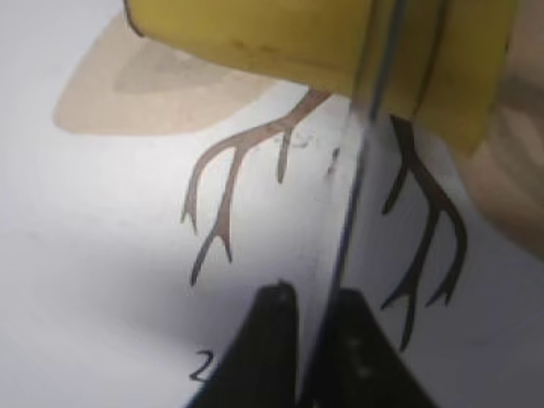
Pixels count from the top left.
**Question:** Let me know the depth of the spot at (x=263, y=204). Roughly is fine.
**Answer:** Maybe 18 cm.

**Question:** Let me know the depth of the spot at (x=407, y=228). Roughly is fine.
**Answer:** Maybe 18 cm.

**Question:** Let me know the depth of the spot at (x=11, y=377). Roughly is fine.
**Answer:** Maybe 19 cm.

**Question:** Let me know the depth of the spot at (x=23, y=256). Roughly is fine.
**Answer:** Maybe 19 cm.

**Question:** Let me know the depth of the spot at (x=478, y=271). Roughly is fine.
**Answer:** Maybe 18 cm.

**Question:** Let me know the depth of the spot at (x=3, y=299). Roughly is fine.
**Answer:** Maybe 19 cm.

